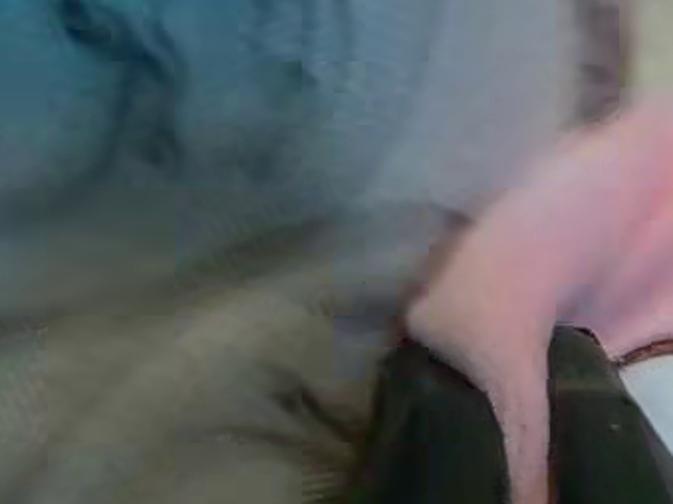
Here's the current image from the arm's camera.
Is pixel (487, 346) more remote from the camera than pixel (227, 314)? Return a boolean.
False
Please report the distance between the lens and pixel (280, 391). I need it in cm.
Close to 9.3 centimeters.
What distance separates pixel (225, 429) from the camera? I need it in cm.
Somewhere near 9.5 centimeters.
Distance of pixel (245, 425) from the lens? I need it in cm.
Depth: 9.4 centimeters.
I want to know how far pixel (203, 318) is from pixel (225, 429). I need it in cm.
1.5 centimeters or so.
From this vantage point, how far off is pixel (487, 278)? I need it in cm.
Pixel (487, 278) sits about 9.0 centimeters away.
